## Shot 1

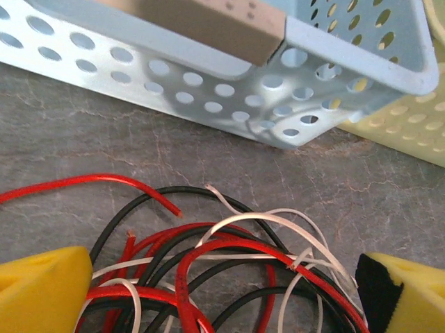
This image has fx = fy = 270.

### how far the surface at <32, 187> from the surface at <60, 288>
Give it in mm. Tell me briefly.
Estimated: 54 mm.

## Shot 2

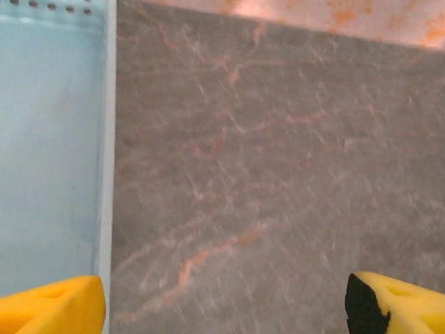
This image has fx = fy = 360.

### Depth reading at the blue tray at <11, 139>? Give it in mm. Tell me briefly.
It's 275 mm away.

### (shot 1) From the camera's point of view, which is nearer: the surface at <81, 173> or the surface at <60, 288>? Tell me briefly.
That would be the surface at <60, 288>.

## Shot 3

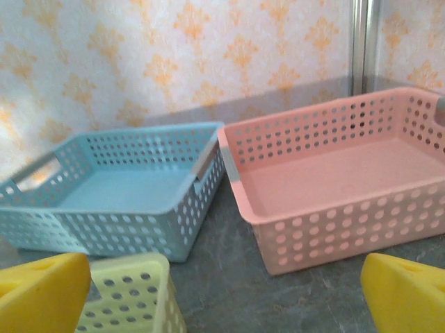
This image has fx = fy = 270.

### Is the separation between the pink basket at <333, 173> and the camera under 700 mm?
yes

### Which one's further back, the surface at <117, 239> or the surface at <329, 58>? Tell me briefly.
The surface at <329, 58>, by depth.

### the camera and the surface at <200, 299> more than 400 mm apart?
no

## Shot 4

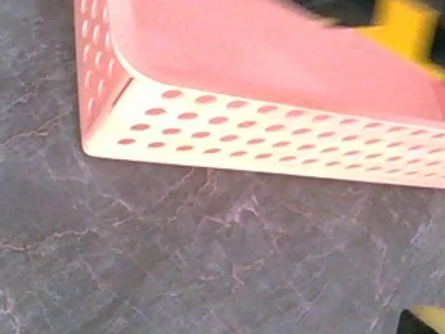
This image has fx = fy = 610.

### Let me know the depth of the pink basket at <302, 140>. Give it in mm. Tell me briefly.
Roughly 291 mm.

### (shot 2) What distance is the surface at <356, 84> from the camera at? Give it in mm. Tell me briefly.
Around 419 mm.

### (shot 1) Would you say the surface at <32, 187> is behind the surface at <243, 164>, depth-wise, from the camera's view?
no

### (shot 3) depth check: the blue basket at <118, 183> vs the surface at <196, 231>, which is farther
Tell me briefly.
The blue basket at <118, 183> is further away.

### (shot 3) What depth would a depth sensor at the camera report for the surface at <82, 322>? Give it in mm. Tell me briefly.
227 mm or so.

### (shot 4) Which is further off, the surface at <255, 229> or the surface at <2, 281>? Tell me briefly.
Probably the surface at <255, 229>.

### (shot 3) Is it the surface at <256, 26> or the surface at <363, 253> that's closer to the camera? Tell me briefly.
It looks like the surface at <363, 253> is nearer.

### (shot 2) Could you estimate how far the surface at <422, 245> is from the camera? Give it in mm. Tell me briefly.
It's 360 mm away.

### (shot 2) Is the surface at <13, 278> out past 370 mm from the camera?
no

